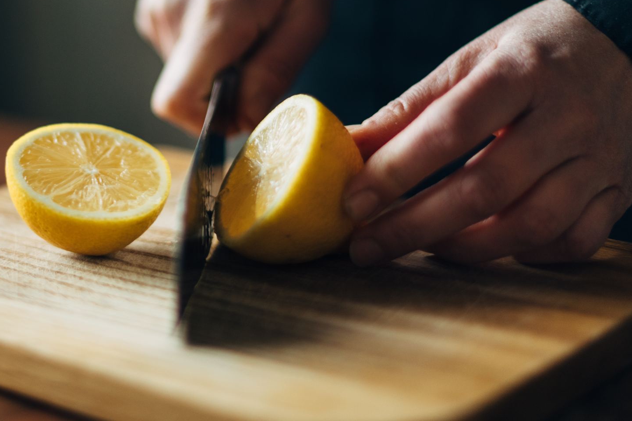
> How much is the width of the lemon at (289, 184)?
2.5 inches
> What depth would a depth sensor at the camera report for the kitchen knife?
20.9 inches
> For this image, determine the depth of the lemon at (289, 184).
18.9 inches
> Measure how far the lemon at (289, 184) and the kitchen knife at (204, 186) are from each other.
2.3 inches
